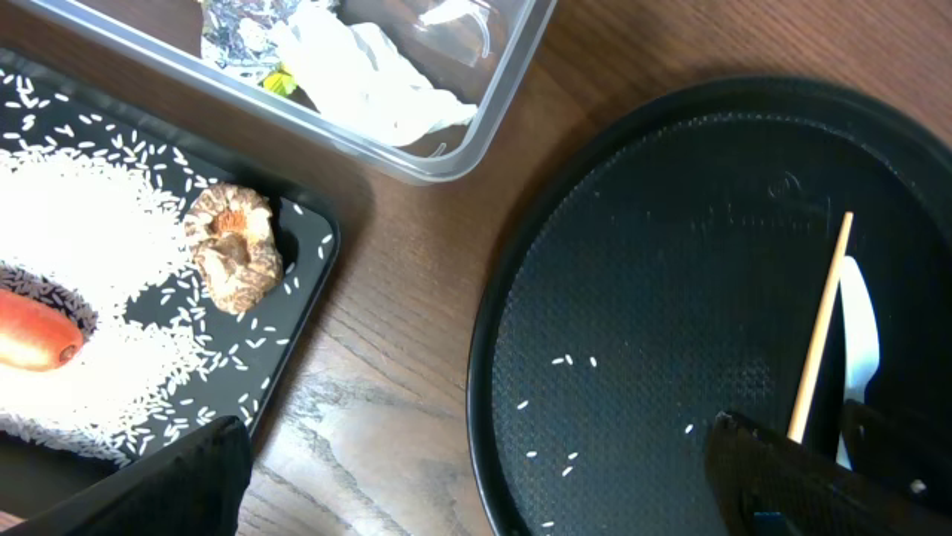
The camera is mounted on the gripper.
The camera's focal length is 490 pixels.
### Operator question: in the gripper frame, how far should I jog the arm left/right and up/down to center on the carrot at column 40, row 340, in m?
Move 0.209 m left and 0.058 m down.

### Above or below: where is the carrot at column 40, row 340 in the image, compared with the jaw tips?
The carrot at column 40, row 340 appears above the jaw tips in the image.

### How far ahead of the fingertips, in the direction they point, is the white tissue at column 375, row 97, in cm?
Something like 18.8 cm.

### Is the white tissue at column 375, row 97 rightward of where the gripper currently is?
No

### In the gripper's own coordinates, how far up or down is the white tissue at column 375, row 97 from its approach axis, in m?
You'd move 0.042 m up.

